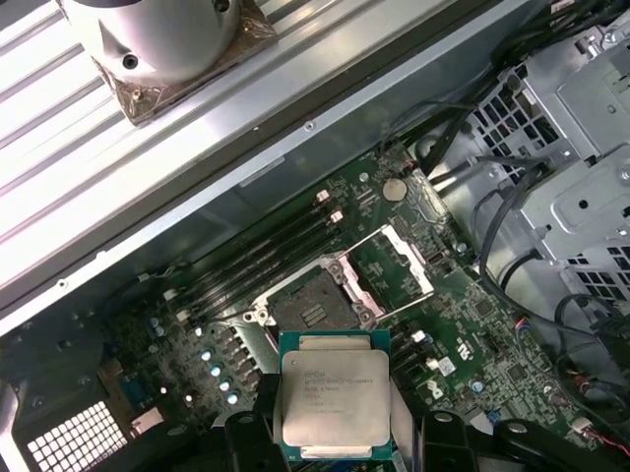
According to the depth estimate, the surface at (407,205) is 33 cm from the camera.
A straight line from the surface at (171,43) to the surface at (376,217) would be 22 cm long.
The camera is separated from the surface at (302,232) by 33 cm.
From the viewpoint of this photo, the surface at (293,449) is 16 cm away.
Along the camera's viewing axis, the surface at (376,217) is 33 cm out.
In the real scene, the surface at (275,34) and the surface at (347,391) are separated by 32 cm, point to point.
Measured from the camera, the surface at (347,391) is 15 cm away.
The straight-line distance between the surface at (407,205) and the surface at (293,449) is 23 cm.
